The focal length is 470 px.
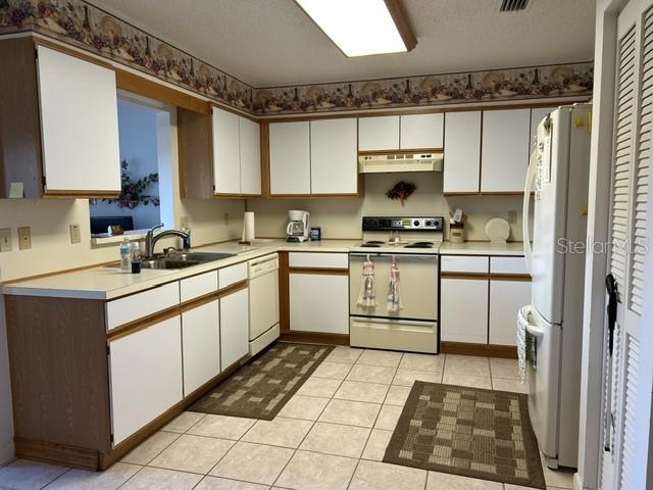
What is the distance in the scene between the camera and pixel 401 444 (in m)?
2.55

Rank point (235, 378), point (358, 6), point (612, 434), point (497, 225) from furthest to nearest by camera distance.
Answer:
1. point (497, 225)
2. point (235, 378)
3. point (358, 6)
4. point (612, 434)

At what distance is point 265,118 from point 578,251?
3.23m

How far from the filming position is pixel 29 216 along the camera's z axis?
251 cm

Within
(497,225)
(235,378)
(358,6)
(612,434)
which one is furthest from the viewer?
(497,225)

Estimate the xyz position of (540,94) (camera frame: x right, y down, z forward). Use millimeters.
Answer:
(1792, -1262, 3980)

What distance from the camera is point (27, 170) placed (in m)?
2.29

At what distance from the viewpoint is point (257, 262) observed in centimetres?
384

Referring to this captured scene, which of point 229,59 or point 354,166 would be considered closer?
point 229,59

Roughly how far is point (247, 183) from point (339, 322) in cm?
151

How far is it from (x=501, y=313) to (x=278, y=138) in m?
2.56

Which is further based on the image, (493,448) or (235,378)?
(235,378)

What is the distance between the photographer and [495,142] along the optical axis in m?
4.03

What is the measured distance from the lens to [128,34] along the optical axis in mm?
2949

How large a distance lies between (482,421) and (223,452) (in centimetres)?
149

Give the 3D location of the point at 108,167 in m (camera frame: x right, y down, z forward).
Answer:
(-1.22, -0.43, 2.66)

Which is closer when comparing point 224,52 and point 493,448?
point 493,448

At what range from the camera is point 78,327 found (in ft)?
7.48

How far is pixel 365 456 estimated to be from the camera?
96.2 inches

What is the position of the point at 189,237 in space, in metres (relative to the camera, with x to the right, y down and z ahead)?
(-1.03, -0.06, 3.56)

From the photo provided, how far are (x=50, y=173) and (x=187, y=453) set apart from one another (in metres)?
1.58

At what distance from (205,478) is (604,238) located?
2053mm

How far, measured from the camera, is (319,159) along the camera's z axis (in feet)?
14.6
